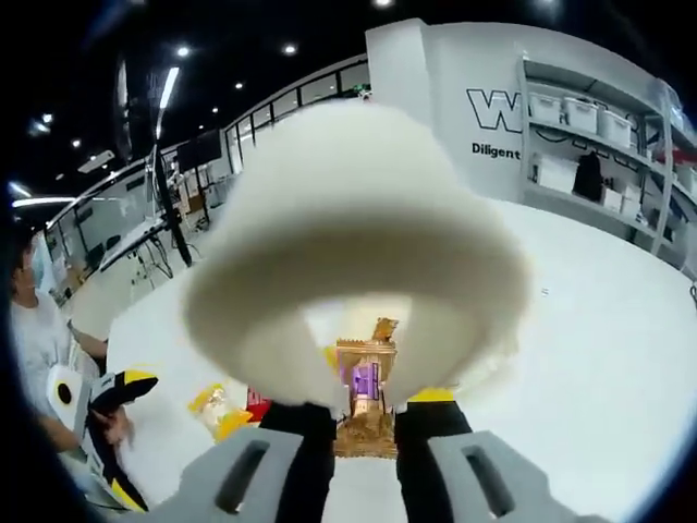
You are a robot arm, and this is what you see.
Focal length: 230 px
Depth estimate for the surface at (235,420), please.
16.5 centimeters.
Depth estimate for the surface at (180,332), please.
28.8 centimeters.
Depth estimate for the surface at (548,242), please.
43.8 centimeters.
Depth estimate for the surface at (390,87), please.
183.4 centimeters.
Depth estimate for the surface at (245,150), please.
450.2 centimeters.
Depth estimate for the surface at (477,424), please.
15.8 centimeters.
